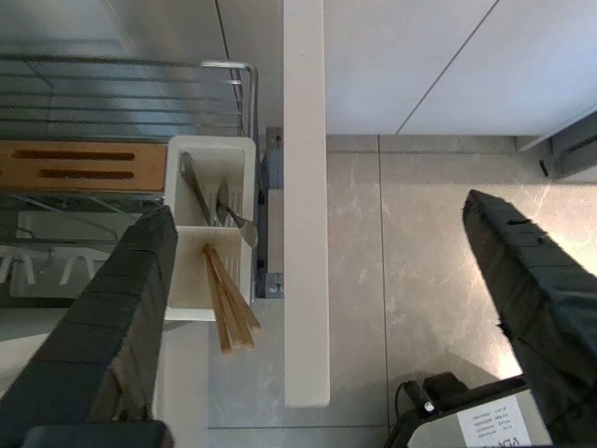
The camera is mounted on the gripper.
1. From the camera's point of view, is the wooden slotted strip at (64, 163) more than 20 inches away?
Nope
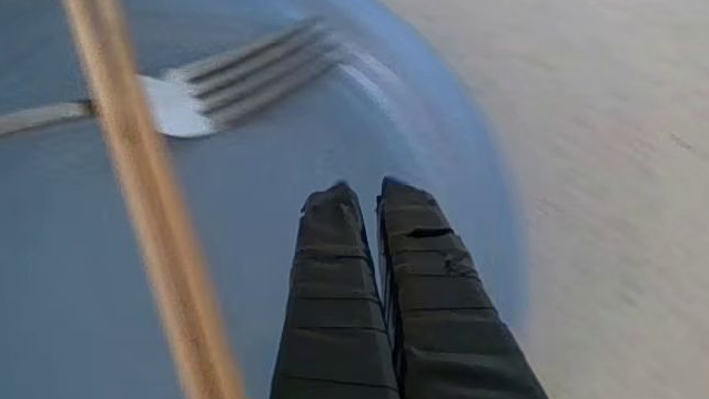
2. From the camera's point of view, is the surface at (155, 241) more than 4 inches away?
Yep
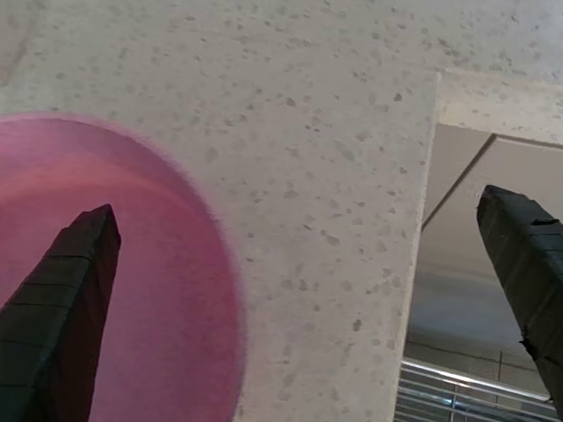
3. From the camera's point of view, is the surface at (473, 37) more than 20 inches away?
Nope
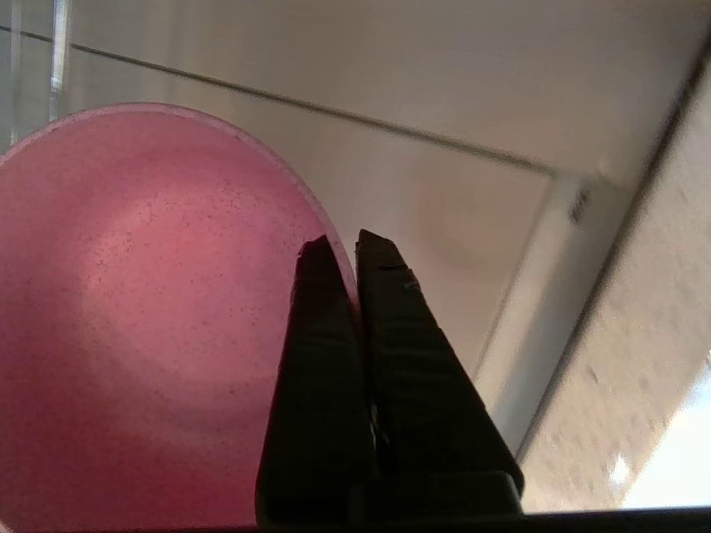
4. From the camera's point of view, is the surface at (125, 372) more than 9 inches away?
Nope
